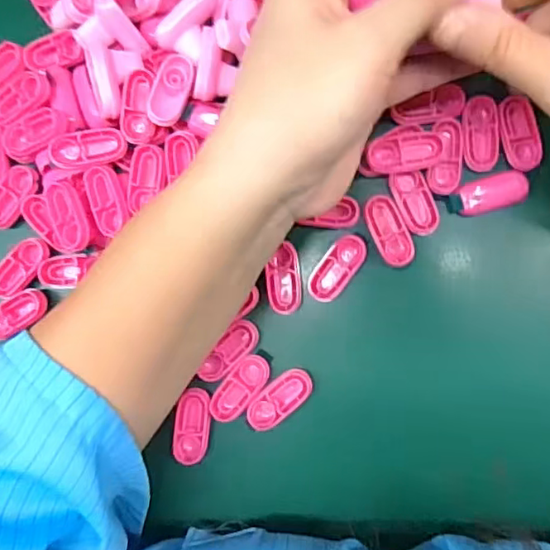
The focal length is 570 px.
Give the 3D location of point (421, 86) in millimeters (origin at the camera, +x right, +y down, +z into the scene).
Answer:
(61, -79, 228)

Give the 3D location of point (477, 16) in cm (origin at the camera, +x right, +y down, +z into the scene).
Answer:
(6.9, -8.8, 18.4)

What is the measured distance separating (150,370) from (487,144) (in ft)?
0.58

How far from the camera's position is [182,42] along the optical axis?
26.0 cm

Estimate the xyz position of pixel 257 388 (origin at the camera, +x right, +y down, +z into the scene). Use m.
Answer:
(-0.007, 0.051, 0.268)

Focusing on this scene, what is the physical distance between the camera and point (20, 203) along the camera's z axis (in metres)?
0.29

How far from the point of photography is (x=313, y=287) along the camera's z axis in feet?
0.87

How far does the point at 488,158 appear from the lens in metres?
0.26

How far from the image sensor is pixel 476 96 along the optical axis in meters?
0.25

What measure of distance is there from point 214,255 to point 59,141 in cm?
11.7

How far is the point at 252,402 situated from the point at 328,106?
0.15 meters

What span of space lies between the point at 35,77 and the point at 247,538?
0.23 metres

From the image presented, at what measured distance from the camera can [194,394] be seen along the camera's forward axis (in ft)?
0.89

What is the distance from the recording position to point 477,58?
0.19 metres

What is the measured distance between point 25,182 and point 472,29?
21.6 centimetres

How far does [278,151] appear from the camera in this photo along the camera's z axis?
0.18 metres

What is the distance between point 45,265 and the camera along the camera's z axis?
0.28 metres
